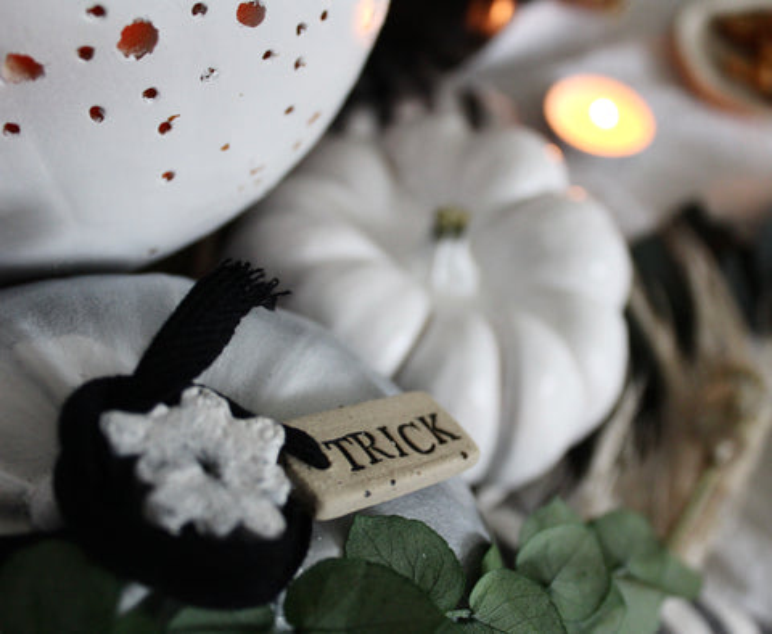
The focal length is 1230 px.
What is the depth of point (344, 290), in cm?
29.1
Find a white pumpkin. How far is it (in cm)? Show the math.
Pixel: (464, 287)
Opposite edges: (306, 161), (615, 396)
Size in the image = √((615 − 306)² + (396 − 161)²) = 388 px
True size ≈ 10.0 cm
Depth = focal length × true size / size in the image = 1230 × 10.0 / 388 = 31.7 cm
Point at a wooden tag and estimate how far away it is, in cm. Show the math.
Pixel: (380, 452)
Opposite edges: (290, 477), (464, 432)
Size in the image = √((464 − 290)² + (477 − 432)²) = 180 px
True size ≈ 3.0 cm
Depth = focal length × true size / size in the image = 1230 × 3.0 / 180 = 20.5 cm
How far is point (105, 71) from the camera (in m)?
0.189
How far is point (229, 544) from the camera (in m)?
0.172
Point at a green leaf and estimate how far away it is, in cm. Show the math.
Pixel: (409, 555)
Opposite edges: (354, 522), (464, 586)
Size in the image = √((464 − 354)² + (586 − 522)²) = 127 px
True size ≈ 2.0 cm
Depth = focal length × true size / size in the image = 1230 × 2.0 / 127 = 19.4 cm
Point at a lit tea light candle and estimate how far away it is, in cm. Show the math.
Pixel: (599, 116)
Opposite edges: (546, 97), (653, 134)
Size in the image = √((653 − 546)² + (134 − 97)²) = 113 px
True size ≈ 4.2 cm
Depth = focal length × true size / size in the image = 1230 × 4.2 / 113 = 45.7 cm
